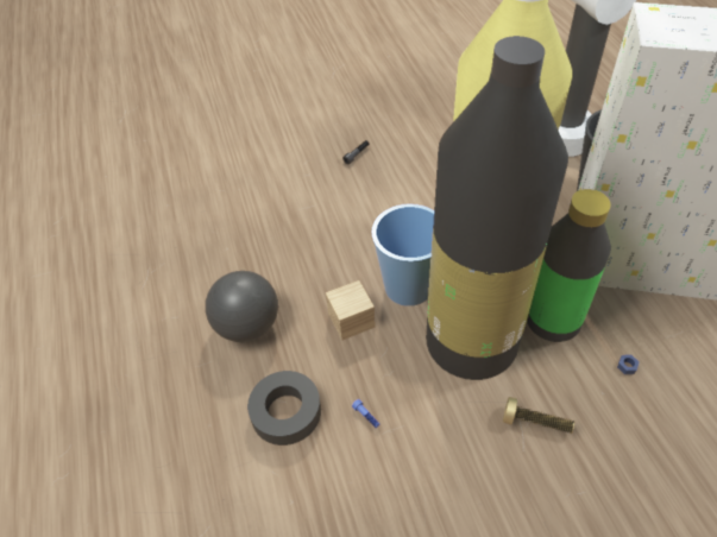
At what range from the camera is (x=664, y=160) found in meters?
0.52

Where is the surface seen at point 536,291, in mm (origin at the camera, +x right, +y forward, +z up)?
(162, 582, -21)

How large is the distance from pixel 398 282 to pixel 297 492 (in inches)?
8.02

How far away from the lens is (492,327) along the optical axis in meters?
0.52

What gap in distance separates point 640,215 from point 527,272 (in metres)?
0.16

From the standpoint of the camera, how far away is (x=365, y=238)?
2.307 feet

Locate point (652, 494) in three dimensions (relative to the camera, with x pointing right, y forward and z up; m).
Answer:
(0.236, 0.516, -0.182)

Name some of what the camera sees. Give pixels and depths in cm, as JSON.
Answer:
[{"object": "cube", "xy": [350, 310], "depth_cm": 60.1}, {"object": "ball", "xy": [241, 305], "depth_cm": 57.8}]

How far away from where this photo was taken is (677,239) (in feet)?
1.90

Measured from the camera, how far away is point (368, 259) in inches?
26.92

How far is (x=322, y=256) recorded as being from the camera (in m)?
0.69

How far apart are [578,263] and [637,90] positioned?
0.461ft

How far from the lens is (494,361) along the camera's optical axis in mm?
566

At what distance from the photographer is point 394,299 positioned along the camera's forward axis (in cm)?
64.4

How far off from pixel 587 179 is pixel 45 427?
52.9 centimetres
